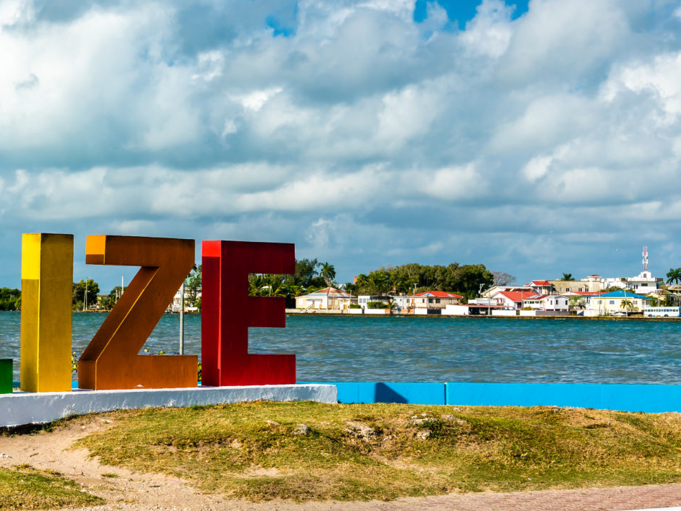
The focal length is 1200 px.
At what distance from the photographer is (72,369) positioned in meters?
16.8

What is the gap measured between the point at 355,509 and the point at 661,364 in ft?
205

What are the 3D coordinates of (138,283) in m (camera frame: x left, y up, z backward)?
(2.94, -0.43, -17.33)

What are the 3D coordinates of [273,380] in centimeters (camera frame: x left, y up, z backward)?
(107, -195, -1897)

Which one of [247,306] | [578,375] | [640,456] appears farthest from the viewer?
[578,375]

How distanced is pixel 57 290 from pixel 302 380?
84.2 feet

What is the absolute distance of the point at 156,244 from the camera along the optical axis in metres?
17.5

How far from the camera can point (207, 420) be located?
15.3 m

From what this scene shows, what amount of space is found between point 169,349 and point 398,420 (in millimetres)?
52152

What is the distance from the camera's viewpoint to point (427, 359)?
232ft

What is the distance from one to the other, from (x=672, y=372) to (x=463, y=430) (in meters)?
51.3

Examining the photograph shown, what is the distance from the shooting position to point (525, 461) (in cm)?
1459

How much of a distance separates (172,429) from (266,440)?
131 centimetres

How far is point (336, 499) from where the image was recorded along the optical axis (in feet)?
40.1

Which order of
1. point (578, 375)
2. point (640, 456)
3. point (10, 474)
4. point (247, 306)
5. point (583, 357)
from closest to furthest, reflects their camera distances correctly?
point (10, 474) → point (640, 456) → point (247, 306) → point (578, 375) → point (583, 357)

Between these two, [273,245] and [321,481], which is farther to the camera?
[273,245]

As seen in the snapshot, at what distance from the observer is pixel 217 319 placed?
18.2 metres

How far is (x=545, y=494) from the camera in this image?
43.0 feet

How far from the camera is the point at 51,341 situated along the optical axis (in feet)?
54.1

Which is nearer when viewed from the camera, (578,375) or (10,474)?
(10,474)

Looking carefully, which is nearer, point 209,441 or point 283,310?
point 209,441

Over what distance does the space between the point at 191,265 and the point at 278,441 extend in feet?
14.5

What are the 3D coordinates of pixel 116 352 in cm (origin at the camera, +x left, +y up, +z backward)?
(319, -139, -1700)
